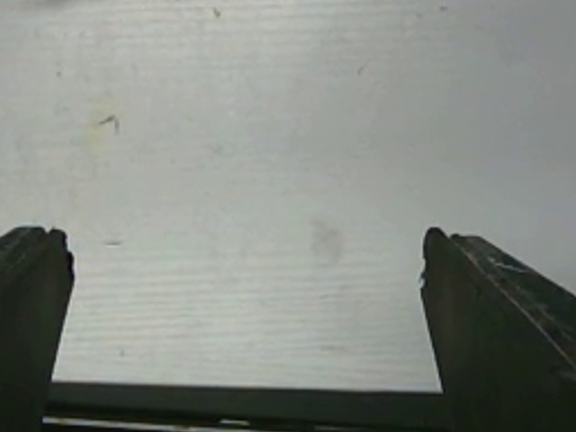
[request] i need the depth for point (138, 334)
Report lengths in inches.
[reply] ~14.3 inches
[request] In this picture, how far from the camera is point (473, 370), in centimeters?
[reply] ~12.3 centimeters
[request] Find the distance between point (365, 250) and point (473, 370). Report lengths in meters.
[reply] ~0.222 meters
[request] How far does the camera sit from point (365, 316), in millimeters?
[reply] ~348 millimeters
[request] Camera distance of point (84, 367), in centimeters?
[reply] ~36.7 centimeters
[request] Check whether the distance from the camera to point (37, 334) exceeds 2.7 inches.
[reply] yes
